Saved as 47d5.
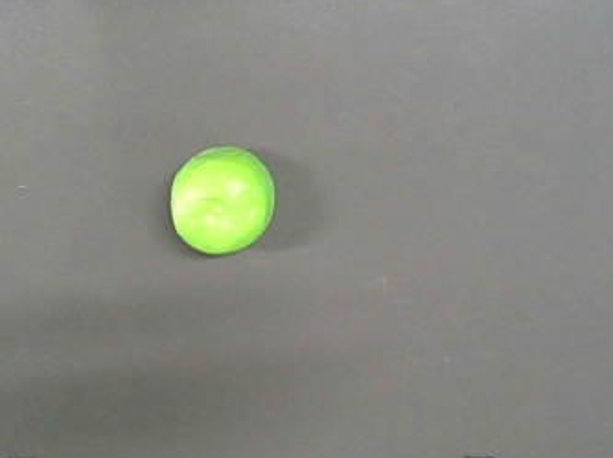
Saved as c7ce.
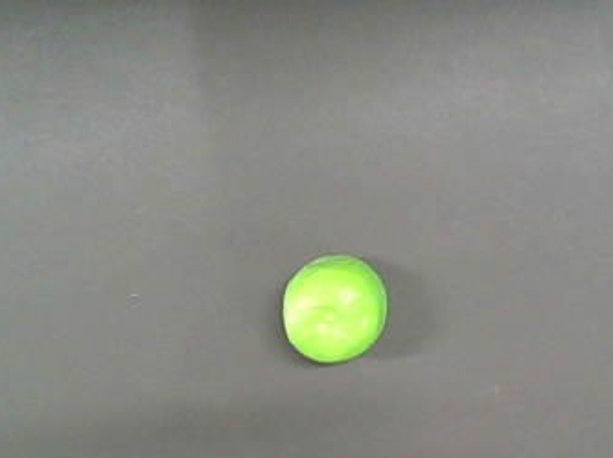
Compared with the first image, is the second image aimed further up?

yes

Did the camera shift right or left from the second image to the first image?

right

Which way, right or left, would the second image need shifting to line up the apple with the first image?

left

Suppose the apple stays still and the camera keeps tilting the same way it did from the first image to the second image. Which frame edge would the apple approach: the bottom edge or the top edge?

the bottom edge

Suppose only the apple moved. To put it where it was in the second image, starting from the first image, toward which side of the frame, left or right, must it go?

right

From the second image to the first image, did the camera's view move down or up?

down

